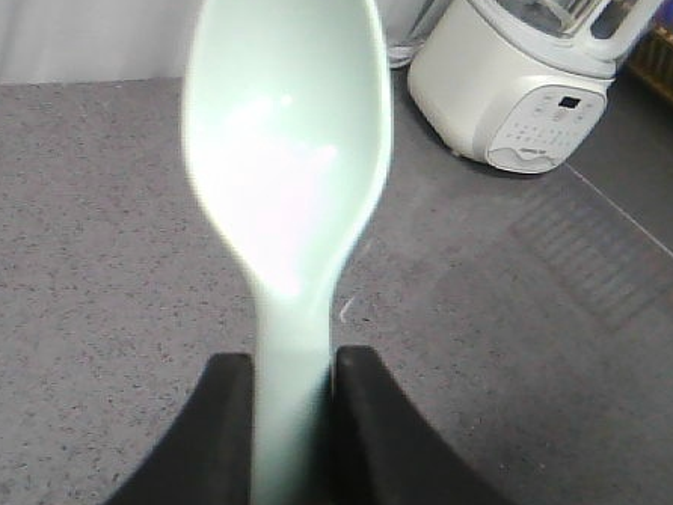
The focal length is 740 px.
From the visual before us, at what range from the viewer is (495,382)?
69.7cm

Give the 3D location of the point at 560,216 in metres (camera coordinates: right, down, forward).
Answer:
(0.286, -0.047, 0.983)

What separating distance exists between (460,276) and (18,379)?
1.500 ft

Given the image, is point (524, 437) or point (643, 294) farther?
point (643, 294)

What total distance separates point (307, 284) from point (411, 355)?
0.55 m

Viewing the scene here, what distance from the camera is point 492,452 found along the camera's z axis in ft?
2.08

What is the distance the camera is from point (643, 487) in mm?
689

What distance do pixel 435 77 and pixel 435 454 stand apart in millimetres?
905

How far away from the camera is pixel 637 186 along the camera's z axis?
3.776 feet

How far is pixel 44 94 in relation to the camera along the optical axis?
2.316 ft

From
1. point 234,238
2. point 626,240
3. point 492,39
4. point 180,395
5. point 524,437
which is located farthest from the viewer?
point 626,240

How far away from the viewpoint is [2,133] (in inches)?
25.27

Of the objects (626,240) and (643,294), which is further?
(626,240)

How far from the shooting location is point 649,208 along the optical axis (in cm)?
111.0

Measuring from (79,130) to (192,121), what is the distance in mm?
597

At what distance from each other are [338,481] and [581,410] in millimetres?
659

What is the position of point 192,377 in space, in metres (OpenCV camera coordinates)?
(-0.107, 0.093, 0.553)

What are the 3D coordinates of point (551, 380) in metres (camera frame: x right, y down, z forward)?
(0.202, 0.121, 0.734)

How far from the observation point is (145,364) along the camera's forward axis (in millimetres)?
544

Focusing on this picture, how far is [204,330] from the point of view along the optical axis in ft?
1.93

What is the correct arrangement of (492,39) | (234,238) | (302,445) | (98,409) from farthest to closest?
(492,39) > (98,409) > (234,238) > (302,445)

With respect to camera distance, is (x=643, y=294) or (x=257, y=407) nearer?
(x=257, y=407)

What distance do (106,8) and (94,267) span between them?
0.930 ft
